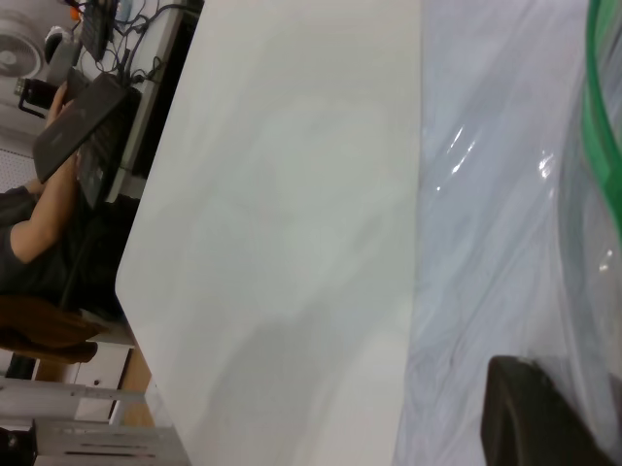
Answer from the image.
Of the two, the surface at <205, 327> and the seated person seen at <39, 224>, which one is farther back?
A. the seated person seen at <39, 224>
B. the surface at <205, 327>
A
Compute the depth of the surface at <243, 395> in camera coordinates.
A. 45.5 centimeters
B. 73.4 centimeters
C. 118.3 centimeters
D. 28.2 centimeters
A
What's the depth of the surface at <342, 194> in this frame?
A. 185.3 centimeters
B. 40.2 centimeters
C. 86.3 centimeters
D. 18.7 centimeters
B
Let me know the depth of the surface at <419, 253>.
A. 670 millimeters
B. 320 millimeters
B
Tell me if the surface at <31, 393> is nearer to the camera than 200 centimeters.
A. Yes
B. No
A
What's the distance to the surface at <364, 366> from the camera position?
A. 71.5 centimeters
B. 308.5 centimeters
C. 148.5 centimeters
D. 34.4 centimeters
D
